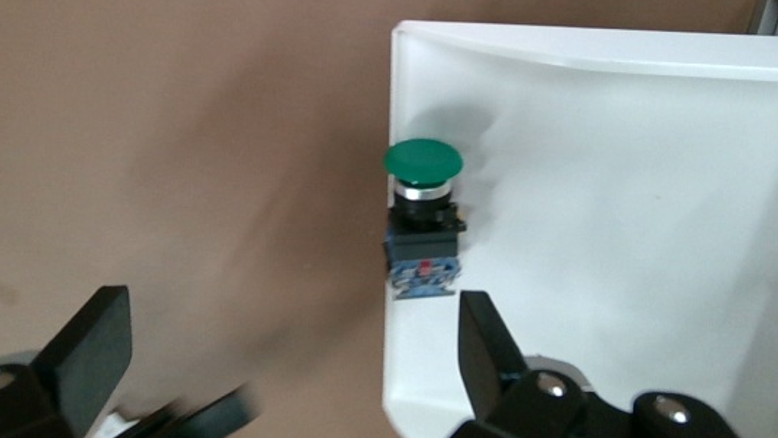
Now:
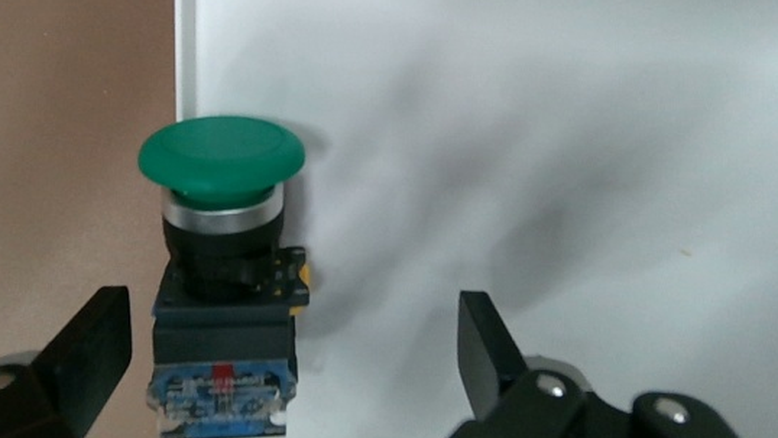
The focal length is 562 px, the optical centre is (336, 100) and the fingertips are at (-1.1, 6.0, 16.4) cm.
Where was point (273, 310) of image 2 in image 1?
[449, 234]
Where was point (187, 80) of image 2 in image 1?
[397, 117]
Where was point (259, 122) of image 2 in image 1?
[436, 143]
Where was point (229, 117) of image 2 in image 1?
[421, 140]
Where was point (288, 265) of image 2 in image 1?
[453, 211]
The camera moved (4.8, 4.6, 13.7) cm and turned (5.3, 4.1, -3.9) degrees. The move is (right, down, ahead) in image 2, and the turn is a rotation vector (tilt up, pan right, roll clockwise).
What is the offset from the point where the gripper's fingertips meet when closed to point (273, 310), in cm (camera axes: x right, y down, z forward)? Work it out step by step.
Same point in image 1: (449, 234)
Lens distortion: small
Without the rotation = (449, 234) rotated by (-5.3, -4.1, 3.9) degrees = (399, 295)
Parallax in x = 399 - 273 = 126 px
Pixels from centre = 399 - 336 = 63 px
Depth = (focal length * move right - pixels from centre * move ahead) / parallax = (562 * 4.8 - 63 * 13.7) / 126 = (2697.6 - 863.1) / 126 = 1834.5 / 126 = 14.6 cm
Right of the camera = (x - centre x) * depth / focal length = (273 - 336) * 14.6 / 562 = -1.6 cm
Down from the camera = (y - centre y) * depth / focal length = (310 - 100) * 14.6 / 562 = 5.5 cm
From the fingertips = (right, down, depth) - fingertips = (-1.6, 5.5, 14.6) - (-1.1, 6.0, 16.4) = (-0.5, -0.5, -1.8) cm
If I closed now, would that point be between the fingertips? yes
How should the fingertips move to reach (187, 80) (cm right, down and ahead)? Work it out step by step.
Same point in image 1: (397, 117)
Lens distortion: small
Without the rotation = (397, 117) rotated by (-5.3, -4.1, 3.9) degrees = (354, 172)
Parallax in x = 354 - 187 = 167 px
Pixels from centre = 354 - 336 = 18 px
Depth = (focal length * move right - pixels from centre * move ahead) / parallax = (562 * 4.8 - 18 * 13.7) / 167 = (2697.6 - 246.6) / 167 = 2451 / 167 = 14.7 cm
Right of the camera = (x - centre x) * depth / focal length = (187 - 336) * 14.7 / 562 = -3.9 cm
Down from the camera = (y - centre y) * depth / focal length = (80 - 100) * 14.7 / 562 = -0.5 cm
From the fingertips = (right, down, depth) - fingertips = (-3.9, -0.5, 14.7) - (-1.1, 6.0, 16.4) = (-2.8, -6.5, -1.7) cm
If I closed now, would that point be between the fingertips? no
